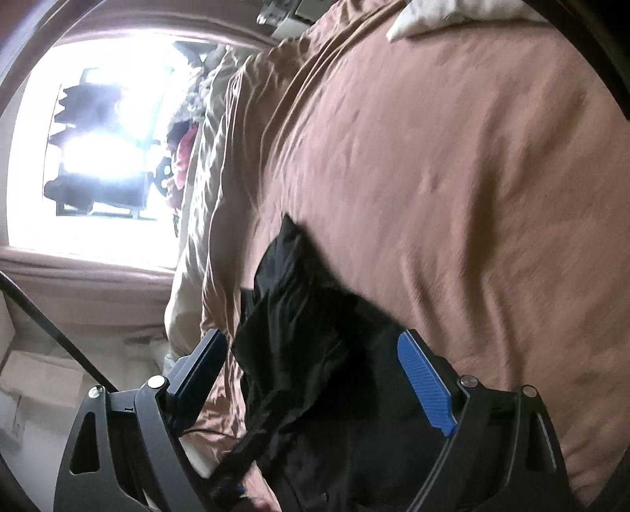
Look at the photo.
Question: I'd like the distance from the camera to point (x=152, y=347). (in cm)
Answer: 150.2 centimetres.

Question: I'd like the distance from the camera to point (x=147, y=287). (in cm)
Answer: 129.5 centimetres.

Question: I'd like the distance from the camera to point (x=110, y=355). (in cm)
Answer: 131.1 centimetres.

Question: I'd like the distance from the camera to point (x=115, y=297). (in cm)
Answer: 117.7 centimetres.

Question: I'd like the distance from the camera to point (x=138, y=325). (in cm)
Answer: 137.0 centimetres.

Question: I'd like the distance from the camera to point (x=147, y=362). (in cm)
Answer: 144.8 centimetres.

